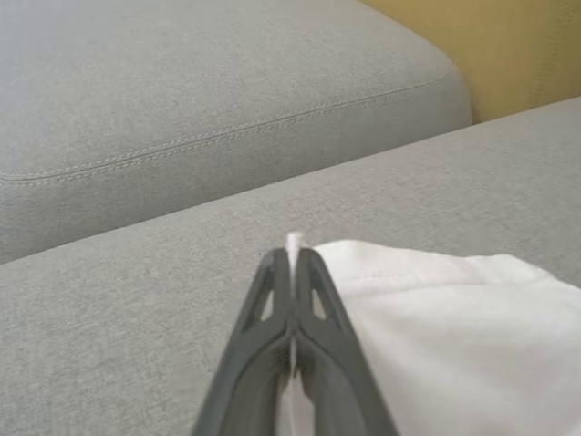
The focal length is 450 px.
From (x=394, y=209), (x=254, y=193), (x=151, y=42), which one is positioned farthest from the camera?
(x=151, y=42)

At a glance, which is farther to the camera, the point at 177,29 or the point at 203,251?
the point at 177,29

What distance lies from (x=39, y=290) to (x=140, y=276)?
0.054 meters

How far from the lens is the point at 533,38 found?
1.656ft

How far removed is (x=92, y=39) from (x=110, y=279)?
375mm

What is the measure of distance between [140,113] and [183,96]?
0.045m

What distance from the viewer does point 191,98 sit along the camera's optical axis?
429mm

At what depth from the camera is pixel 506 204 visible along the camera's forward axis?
0.872 feet

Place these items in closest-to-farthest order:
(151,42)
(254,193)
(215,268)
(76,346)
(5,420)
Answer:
(5,420) → (76,346) → (215,268) → (254,193) → (151,42)

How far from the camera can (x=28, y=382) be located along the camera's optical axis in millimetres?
186

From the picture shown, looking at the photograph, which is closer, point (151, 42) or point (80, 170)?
point (80, 170)

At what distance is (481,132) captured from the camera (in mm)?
364

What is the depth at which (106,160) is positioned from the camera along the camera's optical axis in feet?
1.261

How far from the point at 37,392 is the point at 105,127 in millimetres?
272

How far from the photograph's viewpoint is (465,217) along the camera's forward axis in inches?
10.14

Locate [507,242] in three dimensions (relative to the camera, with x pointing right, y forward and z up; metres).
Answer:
(0.117, 0.239, -0.013)

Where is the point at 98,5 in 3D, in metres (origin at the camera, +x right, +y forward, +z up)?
(-0.250, 0.577, 0.276)

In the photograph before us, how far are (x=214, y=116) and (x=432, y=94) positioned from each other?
0.829ft

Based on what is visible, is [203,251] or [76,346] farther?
[203,251]

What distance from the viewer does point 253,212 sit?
0.284 metres

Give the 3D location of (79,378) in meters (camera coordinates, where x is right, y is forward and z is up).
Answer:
(-0.089, 0.186, -0.068)

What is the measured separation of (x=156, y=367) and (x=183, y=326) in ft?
0.076

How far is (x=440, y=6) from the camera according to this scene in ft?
1.948
